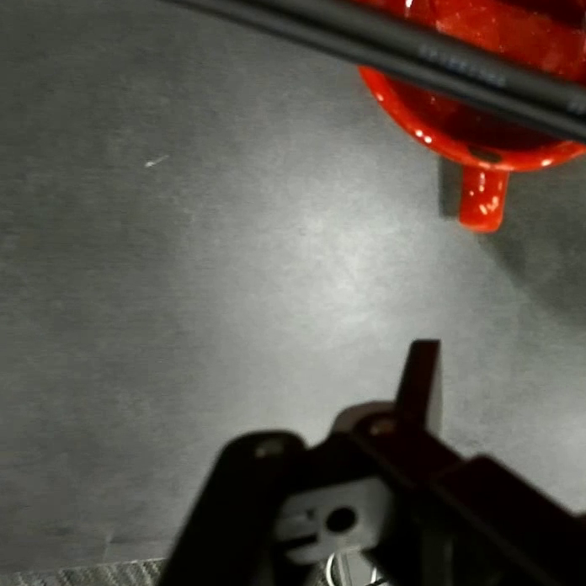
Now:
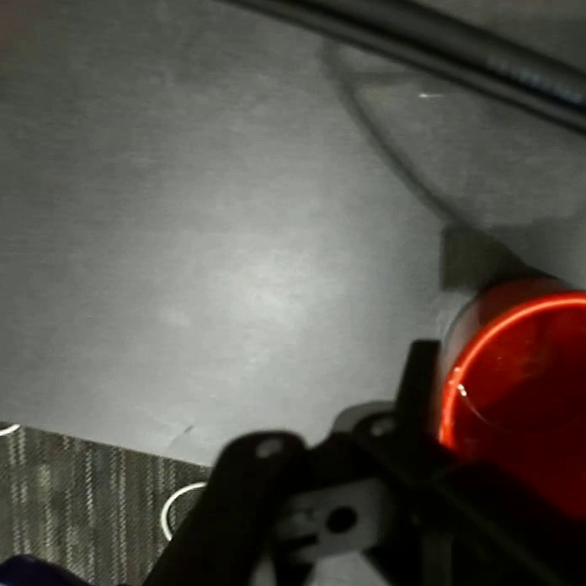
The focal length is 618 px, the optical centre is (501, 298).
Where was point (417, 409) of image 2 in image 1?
on the gripper
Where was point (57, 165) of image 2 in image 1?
out of view
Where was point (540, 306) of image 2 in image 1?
moved
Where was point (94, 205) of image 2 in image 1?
out of view
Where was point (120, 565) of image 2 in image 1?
hidden
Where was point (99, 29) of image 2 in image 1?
out of view
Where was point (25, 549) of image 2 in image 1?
hidden
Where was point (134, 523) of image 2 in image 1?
hidden
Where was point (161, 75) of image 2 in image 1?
out of view
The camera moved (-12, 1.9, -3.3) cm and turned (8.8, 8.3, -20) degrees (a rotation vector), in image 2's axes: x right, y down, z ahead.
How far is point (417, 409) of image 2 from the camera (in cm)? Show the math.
Same point in image 1: it moves with the camera, so can't triangulate
Estimated depth ~ 12.3 cm
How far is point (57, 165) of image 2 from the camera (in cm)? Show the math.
Same point in image 1: out of view, so can't triangulate
Estimated depth ~ 25.5 cm
